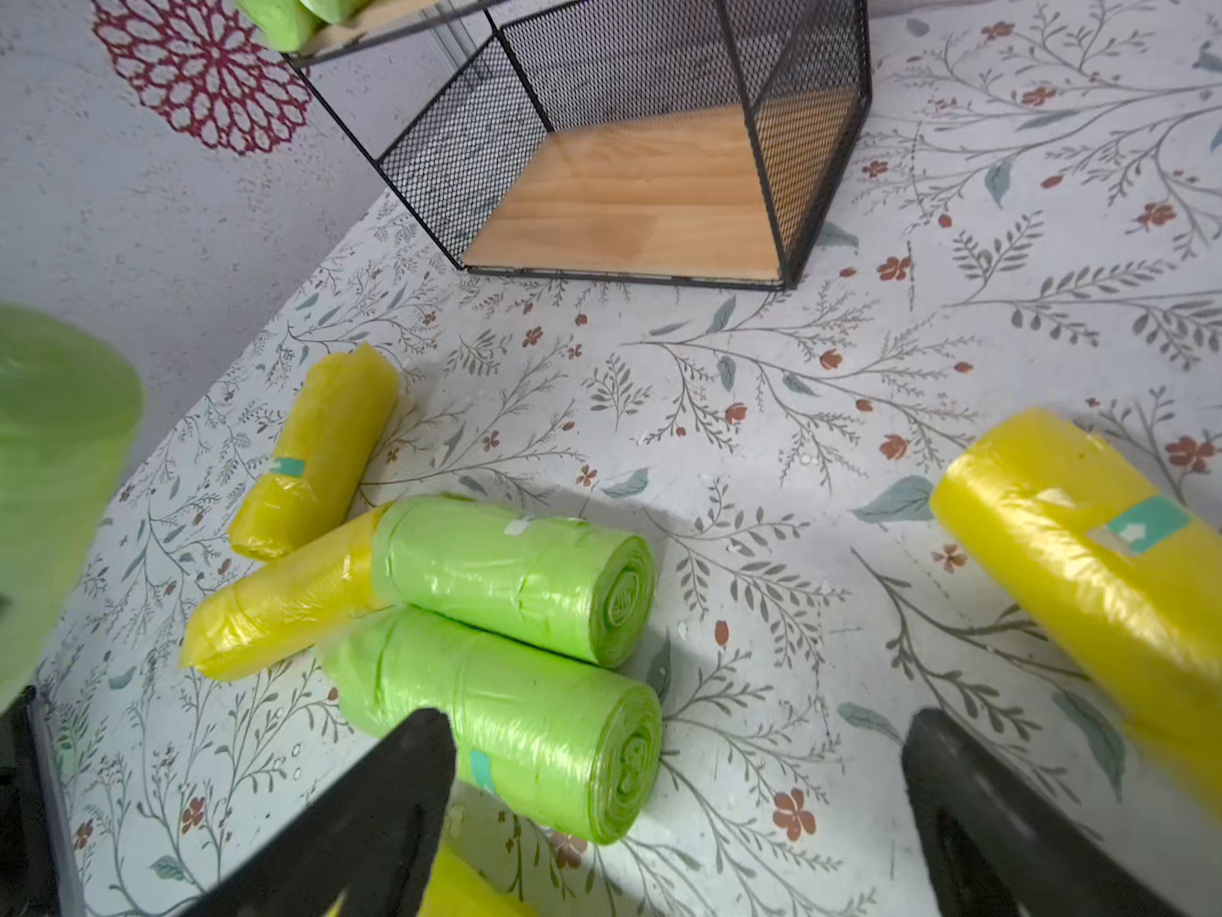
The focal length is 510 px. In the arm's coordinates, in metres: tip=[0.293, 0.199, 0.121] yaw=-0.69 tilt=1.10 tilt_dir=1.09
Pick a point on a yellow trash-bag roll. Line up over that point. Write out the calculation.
Yellow trash-bag roll: pixel (298, 501)
Spot straight below the gripper: (799, 781)
Gap right in the picture ≈ -0.275 m
Gap up in the picture ≈ 0.136 m
Picture right, in the arm's axes = (cos(yaw), sin(yaw)) = (cos(-0.69), sin(-0.69)) = (0.771, -0.637)
Picture up, in the arm's axes = (-sin(yaw), cos(yaw)) = (0.637, 0.771)
Move = gap right × picture right + gap up × picture up = -0.275 × (0.771, -0.637) + 0.136 × (0.637, 0.771) = (-0.125, 0.280) m
Target = tip + move = (0.293, 0.199) + (-0.125, 0.280) = (0.168, 0.479) m
Length of the move = √((-0.125)² + 0.280²) = 0.307 m
Lined up already (within 0.02 m)? 0.307 ≥ 0.02, so no
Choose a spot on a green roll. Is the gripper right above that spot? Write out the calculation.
Green roll: pixel (557, 724)
Spot straight below the gripper: (799, 781)
Gap right in the picture ≈ -0.070 m
Gap up in the picture ≈ 0.014 m
Picture right, in the arm's axes = (cos(yaw), sin(yaw)) = (cos(-0.69), sin(-0.69)) = (0.771, -0.637)
Picture up, in the arm's axes = (-sin(yaw), cos(yaw)) = (0.637, 0.771)
Move = gap right × picture right + gap up × picture up = -0.070 × (0.771, -0.637) + 0.014 × (0.637, 0.771) = (-0.045, 0.055) m
Target = tip + move = (0.293, 0.199) + (-0.045, 0.055) = (0.248, 0.254) m
Length of the move = √((-0.045)² + 0.055²) = 0.071 m
Lined up (within 0.02 m)? 0.071 ≥ 0.02, so no
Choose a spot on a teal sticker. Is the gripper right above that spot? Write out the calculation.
Teal sticker: pixel (1153, 520)
Spot straight below the gripper: (799, 781)
Gap right in the picture ≈ 0.112 m
Gap up in the picture ≈ 0.052 m
Picture right, in the arm's axes = (cos(yaw), sin(yaw)) = (cos(-0.69), sin(-0.69)) = (0.771, -0.637)
Picture up, in the arm's axes = (-sin(yaw), cos(yaw)) = (0.637, 0.771)
Move = gap right × picture right + gap up × picture up = 0.112 × (0.771, -0.637) + 0.052 × (0.637, 0.771) = (0.119, -0.031) m
Target = tip + move = (0.293, 0.199) + (0.119, -0.031) = (0.412, 0.168) m
Length of the move = √(0.119² + (-0.031)²) = 0.123 m
Lined up (within 0.02 m)? 0.123 ≥ 0.02, so no
